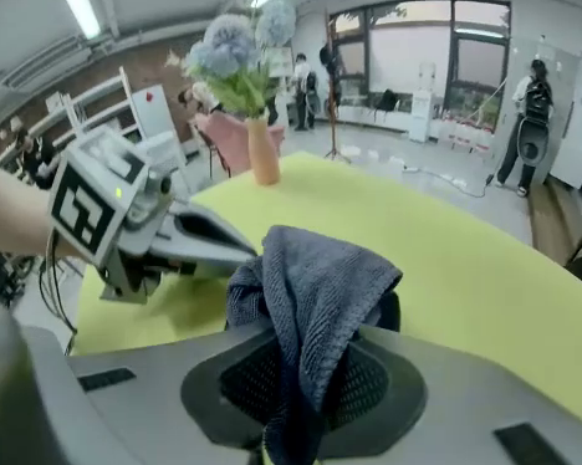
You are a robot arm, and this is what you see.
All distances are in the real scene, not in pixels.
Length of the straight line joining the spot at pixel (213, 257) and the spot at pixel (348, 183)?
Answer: about 1 ft
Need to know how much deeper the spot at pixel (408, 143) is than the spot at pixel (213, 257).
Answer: about 8 ft
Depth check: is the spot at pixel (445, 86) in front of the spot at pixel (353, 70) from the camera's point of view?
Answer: yes
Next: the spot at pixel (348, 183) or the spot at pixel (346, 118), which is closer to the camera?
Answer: the spot at pixel (348, 183)
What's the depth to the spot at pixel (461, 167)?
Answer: about 6 ft
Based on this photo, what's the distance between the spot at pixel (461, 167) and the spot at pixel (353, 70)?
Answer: about 10 ft
